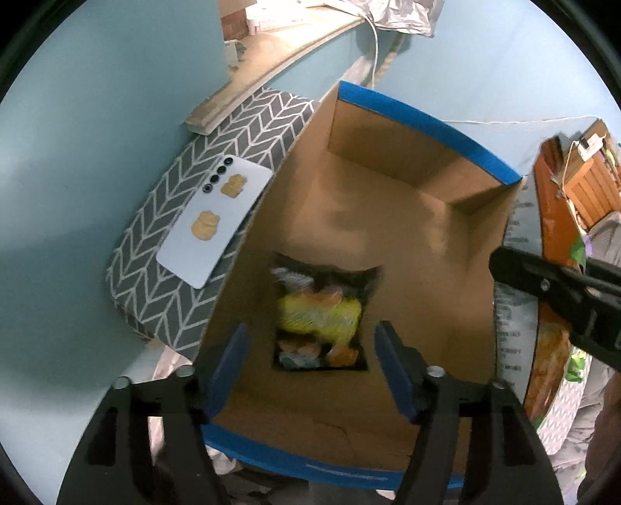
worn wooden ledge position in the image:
<272, 66>
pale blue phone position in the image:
<214, 222>
